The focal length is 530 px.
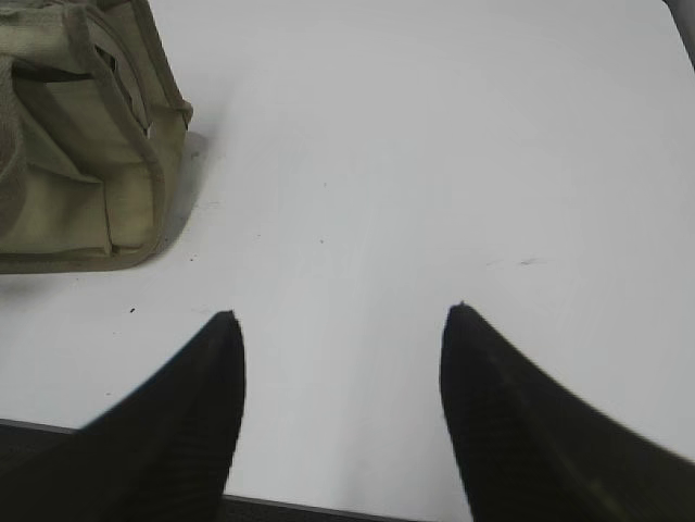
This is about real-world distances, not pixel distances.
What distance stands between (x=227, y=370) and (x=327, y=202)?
0.336 m

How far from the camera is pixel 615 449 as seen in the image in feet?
0.226

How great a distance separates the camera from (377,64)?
529 millimetres

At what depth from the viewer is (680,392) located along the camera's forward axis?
13.65 inches

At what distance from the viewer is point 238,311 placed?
1.243 feet

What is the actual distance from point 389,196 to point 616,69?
0.276 metres

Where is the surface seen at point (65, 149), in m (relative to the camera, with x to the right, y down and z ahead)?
(-0.184, -0.059, 0.348)

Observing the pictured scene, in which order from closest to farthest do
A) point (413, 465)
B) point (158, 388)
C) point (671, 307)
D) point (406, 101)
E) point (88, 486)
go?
point (88, 486), point (158, 388), point (413, 465), point (671, 307), point (406, 101)

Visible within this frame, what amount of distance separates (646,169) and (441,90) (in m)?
0.191

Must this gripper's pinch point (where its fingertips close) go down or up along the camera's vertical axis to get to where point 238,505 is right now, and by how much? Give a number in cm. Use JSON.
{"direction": "down", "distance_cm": 12.6}

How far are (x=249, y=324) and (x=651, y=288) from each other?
290 mm

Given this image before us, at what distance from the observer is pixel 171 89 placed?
403 mm

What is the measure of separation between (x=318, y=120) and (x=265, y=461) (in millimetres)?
294

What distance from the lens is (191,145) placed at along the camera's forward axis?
1.538 feet

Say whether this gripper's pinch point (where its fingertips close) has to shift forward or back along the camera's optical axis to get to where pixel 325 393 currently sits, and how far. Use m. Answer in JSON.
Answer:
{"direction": "forward", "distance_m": 0.225}

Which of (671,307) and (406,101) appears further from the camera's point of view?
(406,101)

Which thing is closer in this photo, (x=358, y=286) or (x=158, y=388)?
(x=158, y=388)

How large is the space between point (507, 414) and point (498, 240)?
344 mm

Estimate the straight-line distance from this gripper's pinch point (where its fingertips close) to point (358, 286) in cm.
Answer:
26.9

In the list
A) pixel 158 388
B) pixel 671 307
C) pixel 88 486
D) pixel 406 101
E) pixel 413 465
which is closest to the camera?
pixel 88 486

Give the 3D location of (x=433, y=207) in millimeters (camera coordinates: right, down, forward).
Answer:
(68, -28, 431)

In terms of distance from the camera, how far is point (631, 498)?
0.057 m

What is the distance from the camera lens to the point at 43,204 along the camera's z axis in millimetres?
363

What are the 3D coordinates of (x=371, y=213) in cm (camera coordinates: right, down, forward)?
(1.8, -2.2, 42.7)

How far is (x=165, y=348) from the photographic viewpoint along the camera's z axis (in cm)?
36.3

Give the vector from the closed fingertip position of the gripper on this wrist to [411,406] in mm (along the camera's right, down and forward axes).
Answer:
(40, 80, 220)

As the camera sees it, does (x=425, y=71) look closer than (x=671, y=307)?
No
